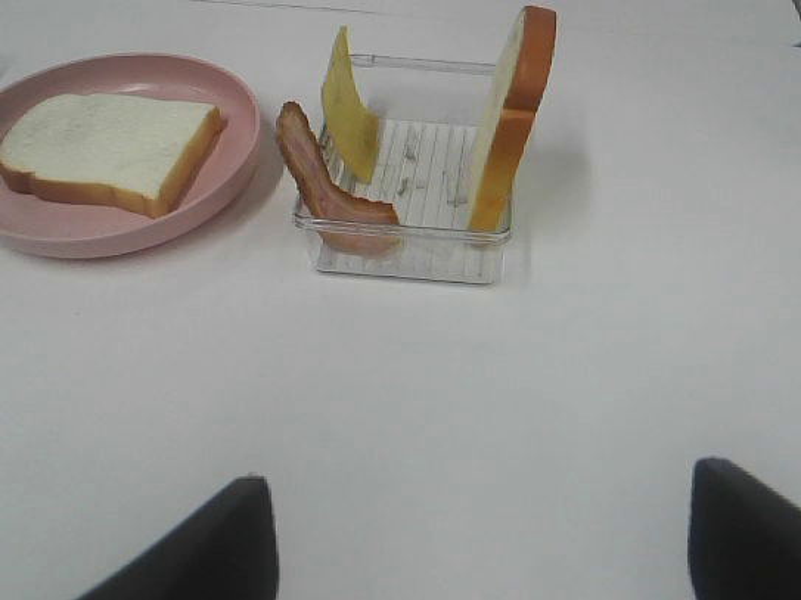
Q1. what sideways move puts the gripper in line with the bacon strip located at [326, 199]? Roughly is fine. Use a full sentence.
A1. Compared with the fingertips, the bacon strip located at [326, 199] sits off to the side by 3 in to the left.

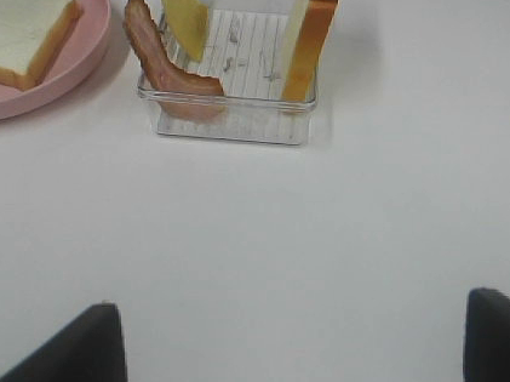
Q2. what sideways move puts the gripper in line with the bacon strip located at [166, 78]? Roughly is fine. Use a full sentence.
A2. Compared with the fingertips, the bacon strip located at [166, 78] sits off to the side by 3 in to the left.

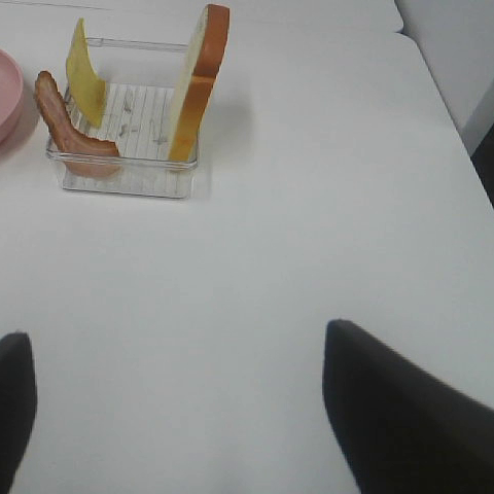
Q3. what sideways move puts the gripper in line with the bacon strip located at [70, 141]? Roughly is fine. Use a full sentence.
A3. Compared with the fingertips, the bacon strip located at [70, 141] sits off to the side by 3 in to the left.

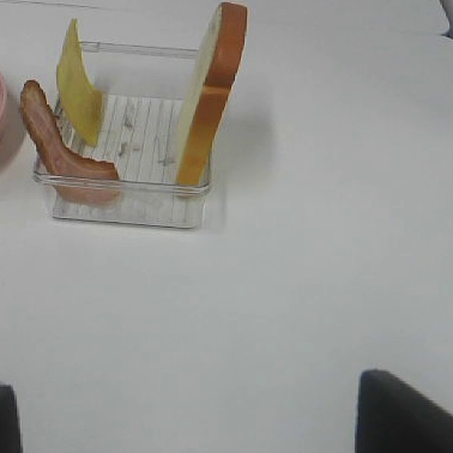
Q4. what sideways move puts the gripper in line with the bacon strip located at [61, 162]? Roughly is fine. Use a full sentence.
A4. Compared with the fingertips, the bacon strip located at [61, 162] sits off to the side by 3 in to the left.

